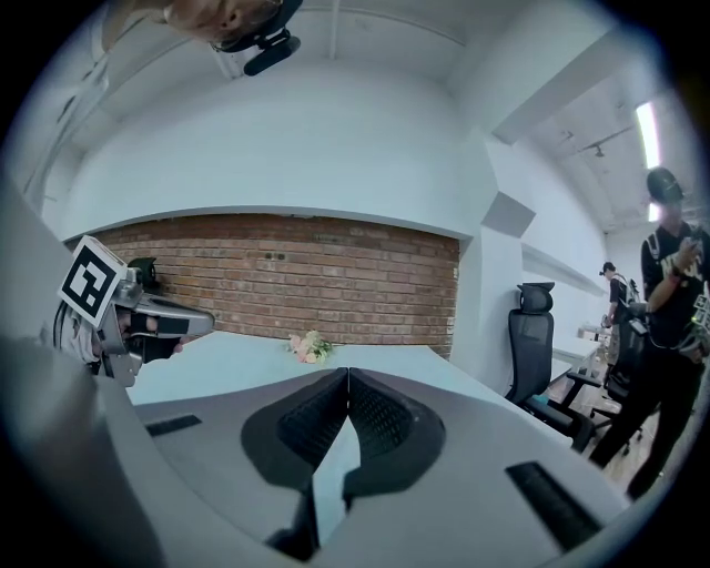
As for point x=418, y=354 and point x=454, y=386, the farther away is point x=418, y=354.
As for point x=429, y=206 and point x=474, y=386, the farther away is point x=429, y=206.
As for point x=283, y=229 and point x=294, y=198, the farther away is point x=283, y=229.
The depth at point x=405, y=145 is 78 cm.
The distance separating point x=283, y=229 and point x=294, y=198 is roughly 19 cm.
Measured in 3D, the distance from point x=405, y=145 to point x=429, y=206 is 41 cm.
